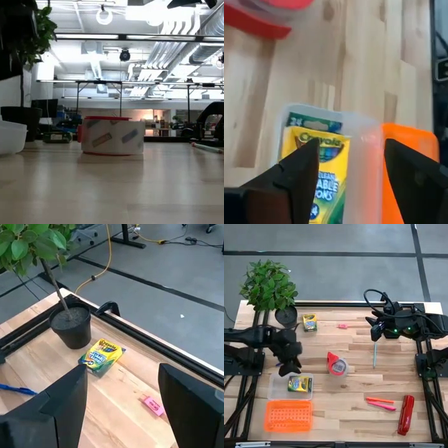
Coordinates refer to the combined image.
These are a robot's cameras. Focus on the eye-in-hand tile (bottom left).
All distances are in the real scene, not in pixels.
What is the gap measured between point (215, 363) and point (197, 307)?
2.182 ft

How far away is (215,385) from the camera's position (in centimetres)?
47.5

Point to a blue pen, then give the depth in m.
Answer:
(16, 389), 0.548 m

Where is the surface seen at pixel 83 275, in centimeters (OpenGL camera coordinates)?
(-39.5, 83.3, -285.6)

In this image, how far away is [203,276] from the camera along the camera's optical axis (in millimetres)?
2355

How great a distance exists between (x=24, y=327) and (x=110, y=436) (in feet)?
1.581

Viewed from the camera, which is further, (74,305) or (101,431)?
(74,305)

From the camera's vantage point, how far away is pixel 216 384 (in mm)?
479

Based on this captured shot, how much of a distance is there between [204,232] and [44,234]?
345.0 centimetres

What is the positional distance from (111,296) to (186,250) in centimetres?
136.0

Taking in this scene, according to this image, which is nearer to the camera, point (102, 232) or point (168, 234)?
point (168, 234)

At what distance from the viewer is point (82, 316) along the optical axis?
0.596 m

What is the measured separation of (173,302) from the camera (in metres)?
2.099

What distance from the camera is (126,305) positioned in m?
2.189

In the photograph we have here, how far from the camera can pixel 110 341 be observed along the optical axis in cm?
63.0

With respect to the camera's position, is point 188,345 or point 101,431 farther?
point 188,345

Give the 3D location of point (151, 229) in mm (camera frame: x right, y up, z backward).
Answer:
(661, 1809, -3581)

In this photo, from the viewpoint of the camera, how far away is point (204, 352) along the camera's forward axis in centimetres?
160.3
